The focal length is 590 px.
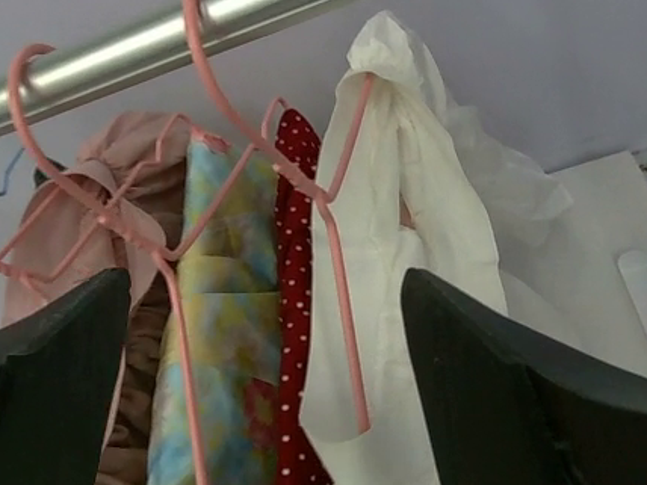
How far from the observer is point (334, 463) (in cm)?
23.0

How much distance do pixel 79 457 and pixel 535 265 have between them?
635mm

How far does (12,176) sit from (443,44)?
0.479 m

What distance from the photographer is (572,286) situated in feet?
2.135

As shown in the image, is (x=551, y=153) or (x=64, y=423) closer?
(x=64, y=423)

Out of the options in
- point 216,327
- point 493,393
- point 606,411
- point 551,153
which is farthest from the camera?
point 551,153

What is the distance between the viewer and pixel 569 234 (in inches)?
26.86

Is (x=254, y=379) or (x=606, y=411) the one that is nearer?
(x=606, y=411)

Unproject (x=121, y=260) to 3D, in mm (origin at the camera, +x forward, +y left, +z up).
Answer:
(397, 139, -12)

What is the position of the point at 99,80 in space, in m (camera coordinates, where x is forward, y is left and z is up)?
(0.178, 0.071, 0.051)

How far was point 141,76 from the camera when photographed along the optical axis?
0.586 feet

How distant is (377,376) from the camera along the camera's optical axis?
0.895ft

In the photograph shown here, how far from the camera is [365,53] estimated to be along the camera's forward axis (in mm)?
337

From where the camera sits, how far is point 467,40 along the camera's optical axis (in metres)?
0.555

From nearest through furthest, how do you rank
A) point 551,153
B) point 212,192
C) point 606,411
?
point 606,411
point 212,192
point 551,153

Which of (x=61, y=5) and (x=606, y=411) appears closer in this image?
(x=606, y=411)

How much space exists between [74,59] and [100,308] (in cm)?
9.7

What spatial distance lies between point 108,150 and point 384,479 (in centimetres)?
30.6

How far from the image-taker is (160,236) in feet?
1.318

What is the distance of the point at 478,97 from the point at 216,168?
1.012 ft

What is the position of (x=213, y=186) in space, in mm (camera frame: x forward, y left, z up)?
(441, 83, 43)

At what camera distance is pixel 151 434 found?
0.350 meters

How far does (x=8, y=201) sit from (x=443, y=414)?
681mm
